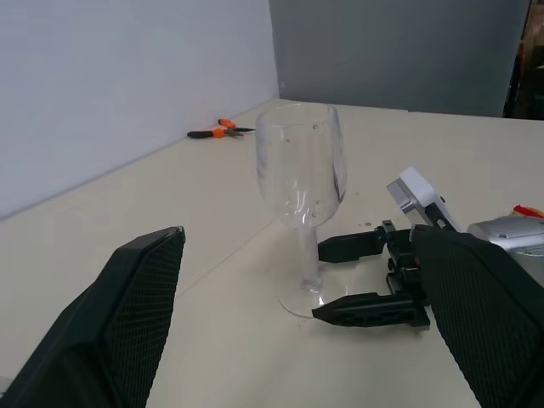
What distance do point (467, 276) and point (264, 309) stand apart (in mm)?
261

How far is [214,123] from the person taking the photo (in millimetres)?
847

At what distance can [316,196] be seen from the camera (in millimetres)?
246

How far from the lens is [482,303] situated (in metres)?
0.070

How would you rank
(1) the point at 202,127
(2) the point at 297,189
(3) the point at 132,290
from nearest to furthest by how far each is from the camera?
(3) the point at 132,290 → (2) the point at 297,189 → (1) the point at 202,127

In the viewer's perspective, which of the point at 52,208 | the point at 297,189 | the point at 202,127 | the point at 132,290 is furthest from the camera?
the point at 202,127

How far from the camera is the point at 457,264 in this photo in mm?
78

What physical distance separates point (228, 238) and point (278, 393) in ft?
0.694

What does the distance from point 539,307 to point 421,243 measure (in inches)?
1.48

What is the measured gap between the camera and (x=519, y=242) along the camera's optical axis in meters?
0.235

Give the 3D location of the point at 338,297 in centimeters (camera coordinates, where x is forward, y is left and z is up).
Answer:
(31.5, -6.2, -8.7)

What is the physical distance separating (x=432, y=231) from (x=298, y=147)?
147 mm

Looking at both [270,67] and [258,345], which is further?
[270,67]

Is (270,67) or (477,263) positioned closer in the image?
(477,263)

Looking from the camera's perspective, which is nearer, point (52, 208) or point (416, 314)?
point (416, 314)

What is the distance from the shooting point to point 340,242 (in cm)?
34.3

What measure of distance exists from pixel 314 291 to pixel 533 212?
25.8 cm

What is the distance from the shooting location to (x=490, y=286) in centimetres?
6.7

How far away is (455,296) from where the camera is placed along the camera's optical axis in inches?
3.13

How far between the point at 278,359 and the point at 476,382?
220mm

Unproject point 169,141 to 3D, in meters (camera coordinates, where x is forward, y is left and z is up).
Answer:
(0.767, 0.237, 0.147)

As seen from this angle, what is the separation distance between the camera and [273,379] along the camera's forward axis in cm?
25.6

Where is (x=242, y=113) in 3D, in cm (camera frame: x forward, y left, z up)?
(90.5, 8.1, 24.9)
